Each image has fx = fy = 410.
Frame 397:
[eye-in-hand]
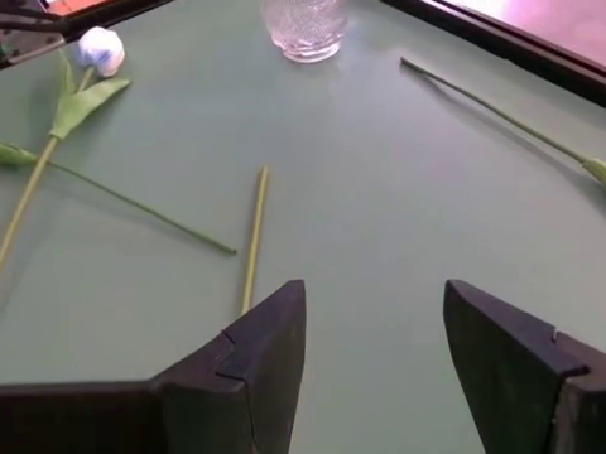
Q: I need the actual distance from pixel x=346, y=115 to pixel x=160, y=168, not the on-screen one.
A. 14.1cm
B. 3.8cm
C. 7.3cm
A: A
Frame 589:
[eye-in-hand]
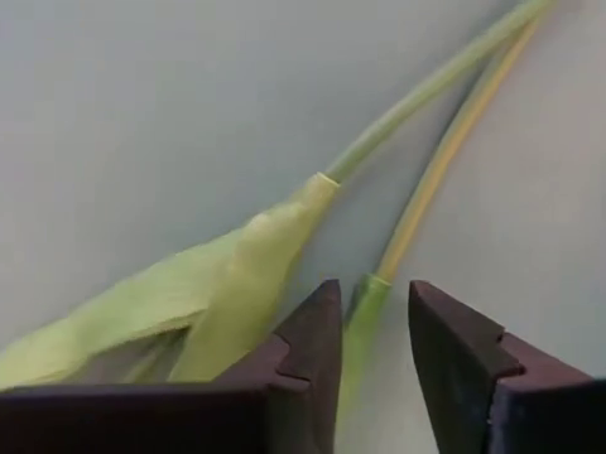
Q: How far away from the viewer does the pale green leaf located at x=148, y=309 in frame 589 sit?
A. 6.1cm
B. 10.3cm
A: B
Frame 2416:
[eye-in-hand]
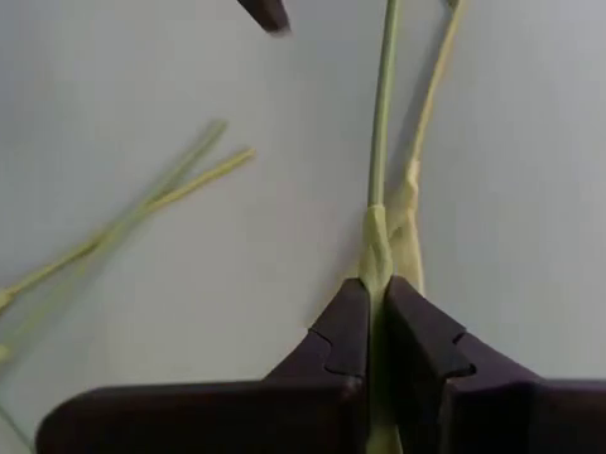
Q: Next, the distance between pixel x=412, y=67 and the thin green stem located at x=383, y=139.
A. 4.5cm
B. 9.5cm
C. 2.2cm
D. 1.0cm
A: A
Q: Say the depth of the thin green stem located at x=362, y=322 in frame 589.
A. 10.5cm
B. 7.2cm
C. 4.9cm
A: A
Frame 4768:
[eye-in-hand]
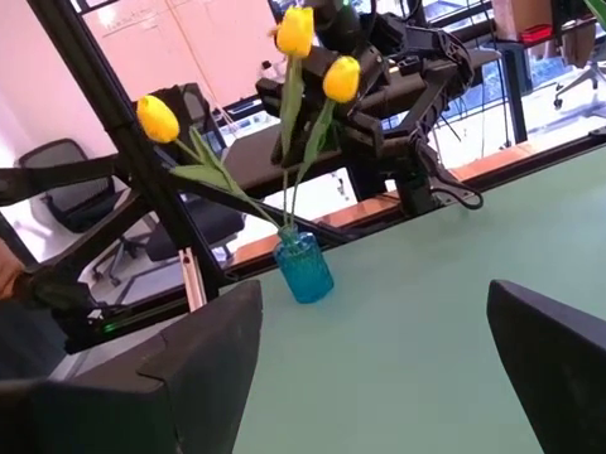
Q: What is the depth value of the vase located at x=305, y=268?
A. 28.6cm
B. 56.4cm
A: B
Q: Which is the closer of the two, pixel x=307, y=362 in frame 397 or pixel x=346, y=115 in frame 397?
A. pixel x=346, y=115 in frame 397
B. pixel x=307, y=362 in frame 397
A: B
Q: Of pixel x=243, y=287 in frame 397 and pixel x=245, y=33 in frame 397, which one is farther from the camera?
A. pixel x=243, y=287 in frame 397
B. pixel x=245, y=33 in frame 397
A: B
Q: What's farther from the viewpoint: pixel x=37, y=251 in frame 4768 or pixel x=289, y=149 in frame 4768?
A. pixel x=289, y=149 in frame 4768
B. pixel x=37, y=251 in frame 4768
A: B
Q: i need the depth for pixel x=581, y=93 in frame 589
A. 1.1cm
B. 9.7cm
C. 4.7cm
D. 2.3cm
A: B
